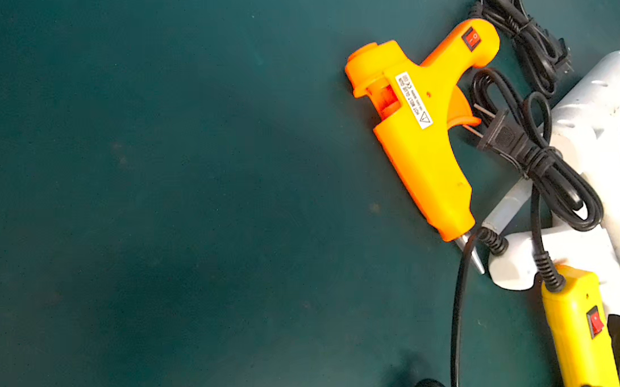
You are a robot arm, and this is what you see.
What's the straight distance from the point at [456, 213] over to the yellow gun at [579, 341]? Use a full sentence.
Answer:
From the point at [456, 213] to the yellow gun at [579, 341] it is 9.2 centimeters.
Please determine how far apart the point at [472, 335] and the point at [234, 370] are. Use a full sentence.
Answer:
As the crow flies, the point at [472, 335] to the point at [234, 370] is 11.6 centimeters.
Determine whether the point at [73, 356] or the yellow gun at [579, 341] is closer to the camera. Use a full sentence.
Answer:
The nearer to the camera, of the point at [73, 356] and the yellow gun at [579, 341], is the point at [73, 356].
depth of the point at [158, 269]
Use a full sentence.
Answer:
The camera is separated from the point at [158, 269] by 15.0 centimeters.
Please identify which of the point at [234, 370] and the point at [472, 335] is nearest the camera. Use a full sentence.
Answer:
The point at [234, 370] and the point at [472, 335] differ in depth, and the closer of them is the point at [234, 370].
Which is closer to the camera if you compare the point at [48, 200] and the point at [571, 99]? Use a full sentence.
Answer:
Comparing how far the point at [48, 200] and the point at [571, 99] are from the camera, the nearer is the point at [48, 200].
I want to know how far the point at [73, 356] is from the point at [571, 99]. Use a full sentence.
Answer:
The distance from the point at [73, 356] to the point at [571, 99] is 26.7 centimeters.
